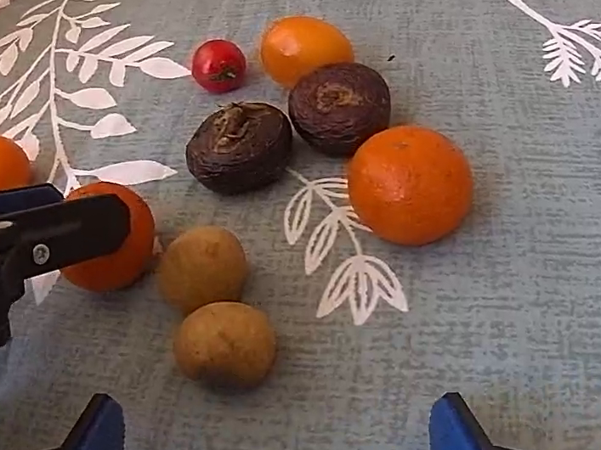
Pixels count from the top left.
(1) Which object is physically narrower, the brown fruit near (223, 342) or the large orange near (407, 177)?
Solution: brown fruit
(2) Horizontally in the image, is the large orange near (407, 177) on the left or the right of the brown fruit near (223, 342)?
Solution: right
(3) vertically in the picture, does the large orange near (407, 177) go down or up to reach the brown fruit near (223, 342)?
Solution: down
